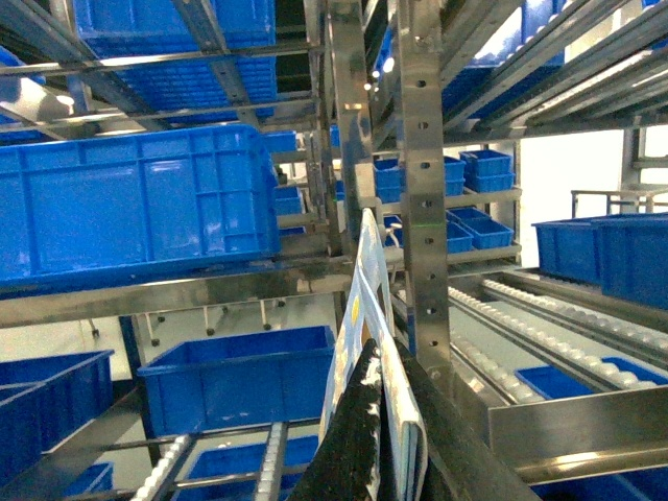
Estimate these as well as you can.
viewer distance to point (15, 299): 50.5 centimetres
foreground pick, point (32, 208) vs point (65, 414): Point (32, 208)
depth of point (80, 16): 69.5 centimetres
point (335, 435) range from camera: 6.8 centimetres
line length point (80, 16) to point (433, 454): 88.9 centimetres
